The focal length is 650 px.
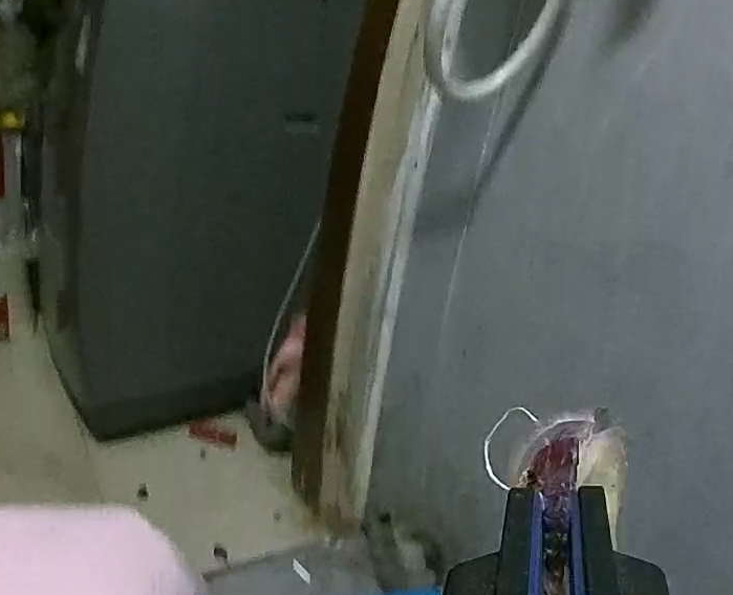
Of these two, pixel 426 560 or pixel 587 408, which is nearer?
pixel 587 408

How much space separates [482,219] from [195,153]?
0.503 metres

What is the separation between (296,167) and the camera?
1.166 m

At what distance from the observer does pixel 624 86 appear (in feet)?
2.147

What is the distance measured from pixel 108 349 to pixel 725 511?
39.15 inches

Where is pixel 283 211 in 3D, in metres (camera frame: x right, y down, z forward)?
(-0.157, -0.158, 1.182)

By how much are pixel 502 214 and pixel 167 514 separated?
73.2 cm

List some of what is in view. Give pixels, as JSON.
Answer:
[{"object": "purplish-white onion-like scrap", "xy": [581, 452]}]

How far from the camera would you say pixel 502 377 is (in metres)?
0.848

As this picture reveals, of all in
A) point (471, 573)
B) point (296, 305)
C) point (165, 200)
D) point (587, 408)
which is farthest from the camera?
point (296, 305)

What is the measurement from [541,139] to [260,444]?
0.795m

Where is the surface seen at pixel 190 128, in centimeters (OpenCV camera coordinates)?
(-30.2, -27.5, 101.8)

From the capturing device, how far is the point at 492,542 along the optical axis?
89.3 centimetres

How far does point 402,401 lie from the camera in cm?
97.4

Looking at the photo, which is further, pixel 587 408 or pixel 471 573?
pixel 587 408

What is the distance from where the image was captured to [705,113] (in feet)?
1.872

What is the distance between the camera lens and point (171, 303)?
112.6 cm

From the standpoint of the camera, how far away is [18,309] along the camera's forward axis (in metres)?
1.459
